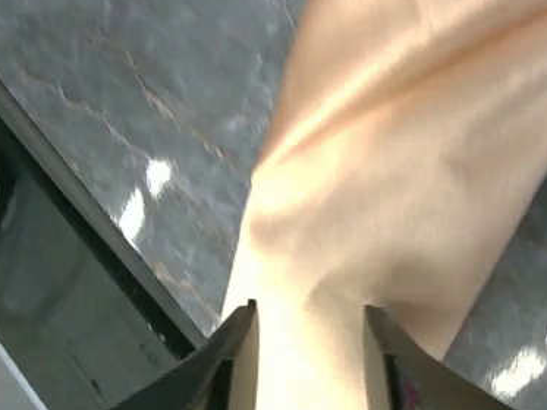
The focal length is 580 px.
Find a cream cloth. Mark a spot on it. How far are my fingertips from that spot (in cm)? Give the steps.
Where the fingertips would meet: at (311, 320), depth: about 14.9 cm
Cream cloth: at (470, 15), depth: about 13.4 cm
Ahead = object depth - fingertip depth = 13.4 - 14.9 = -1.5 cm
Right of the fingertips: about 3.7 cm
Down from the fingertips: about -7.3 cm
Distance = sqrt(ahead^2 + right^2 + down^2) = sqrt((-1.5)^2 + 3.7^2 + (-7.3)^2) = 8.3 cm
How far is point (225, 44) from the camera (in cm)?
20.3
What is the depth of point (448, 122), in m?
0.15
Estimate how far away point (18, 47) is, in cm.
26.5
